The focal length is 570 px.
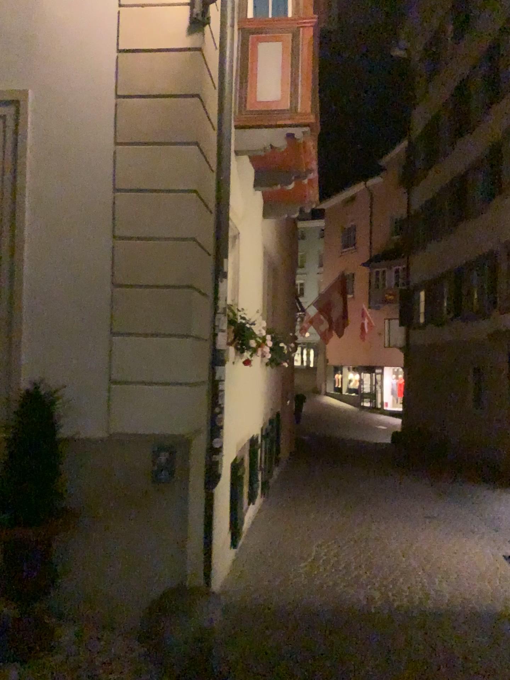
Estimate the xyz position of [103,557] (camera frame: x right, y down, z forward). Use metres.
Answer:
(-0.95, 1.43, 3.60)

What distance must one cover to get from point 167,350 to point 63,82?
1943mm

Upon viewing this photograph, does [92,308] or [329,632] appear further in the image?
[329,632]

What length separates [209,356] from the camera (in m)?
4.02

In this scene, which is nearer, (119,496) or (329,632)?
(119,496)

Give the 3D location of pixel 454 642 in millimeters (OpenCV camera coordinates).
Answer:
(1392, 2156, 3949)

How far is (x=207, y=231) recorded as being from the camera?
3678 mm

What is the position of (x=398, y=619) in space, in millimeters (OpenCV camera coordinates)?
(1103, 2185, 4336)

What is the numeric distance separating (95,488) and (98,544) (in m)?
0.35

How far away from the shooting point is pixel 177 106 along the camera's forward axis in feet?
12.2

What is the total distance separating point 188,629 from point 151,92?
335 cm

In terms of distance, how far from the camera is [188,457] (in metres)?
3.56

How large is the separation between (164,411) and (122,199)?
142 cm

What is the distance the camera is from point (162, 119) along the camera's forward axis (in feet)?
12.2

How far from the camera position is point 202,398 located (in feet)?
12.0

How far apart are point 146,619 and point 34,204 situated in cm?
276

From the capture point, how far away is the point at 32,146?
12.5 feet

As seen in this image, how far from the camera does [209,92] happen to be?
157 inches

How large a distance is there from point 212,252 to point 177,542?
1.92m

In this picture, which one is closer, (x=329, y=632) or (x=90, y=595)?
(x=90, y=595)

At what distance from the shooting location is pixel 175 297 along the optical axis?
3658 mm
